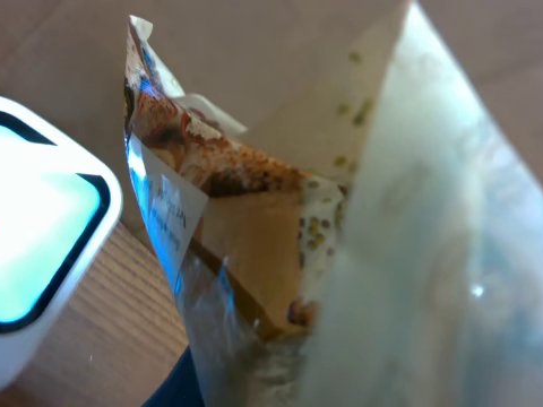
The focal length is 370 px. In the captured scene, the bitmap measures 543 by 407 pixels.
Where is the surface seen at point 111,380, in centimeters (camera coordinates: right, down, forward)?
(-11.0, 12.1, 25.0)

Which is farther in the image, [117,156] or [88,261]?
[117,156]

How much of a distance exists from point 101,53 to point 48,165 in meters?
0.094

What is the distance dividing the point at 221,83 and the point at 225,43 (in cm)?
2.4

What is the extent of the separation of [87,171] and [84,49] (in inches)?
3.72

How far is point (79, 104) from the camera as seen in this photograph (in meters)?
0.257

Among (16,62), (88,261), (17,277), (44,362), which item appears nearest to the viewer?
(17,277)

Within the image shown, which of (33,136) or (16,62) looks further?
(16,62)

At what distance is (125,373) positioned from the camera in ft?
0.850

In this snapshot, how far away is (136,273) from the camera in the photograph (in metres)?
0.290

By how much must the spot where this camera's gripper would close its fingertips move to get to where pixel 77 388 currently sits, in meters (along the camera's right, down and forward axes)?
(-0.123, 0.083, 0.137)

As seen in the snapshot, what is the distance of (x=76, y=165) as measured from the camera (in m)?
0.180

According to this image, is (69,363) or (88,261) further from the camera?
(69,363)

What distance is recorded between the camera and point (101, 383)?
0.245 metres

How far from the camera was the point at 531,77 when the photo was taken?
17.0 cm

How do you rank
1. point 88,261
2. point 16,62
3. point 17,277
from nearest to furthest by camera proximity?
1. point 17,277
2. point 88,261
3. point 16,62

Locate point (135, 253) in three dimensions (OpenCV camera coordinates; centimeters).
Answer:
(-10.9, 4.1, 29.5)

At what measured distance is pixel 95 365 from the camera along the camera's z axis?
0.245m

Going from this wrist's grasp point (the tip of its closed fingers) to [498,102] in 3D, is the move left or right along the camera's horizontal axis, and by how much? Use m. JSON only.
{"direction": "right", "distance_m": 0.113}

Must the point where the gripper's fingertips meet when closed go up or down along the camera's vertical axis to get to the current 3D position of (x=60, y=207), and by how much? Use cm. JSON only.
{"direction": "up", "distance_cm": 3.3}

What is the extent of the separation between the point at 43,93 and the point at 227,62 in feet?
0.484

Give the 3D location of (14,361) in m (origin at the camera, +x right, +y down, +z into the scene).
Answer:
(-0.115, 0.071, 0.163)

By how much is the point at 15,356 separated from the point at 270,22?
19.9 centimetres

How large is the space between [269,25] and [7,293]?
6.97 inches

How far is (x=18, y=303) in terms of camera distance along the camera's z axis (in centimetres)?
16.3

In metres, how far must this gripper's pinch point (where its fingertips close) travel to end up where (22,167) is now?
0.141

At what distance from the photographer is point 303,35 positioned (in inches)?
7.34
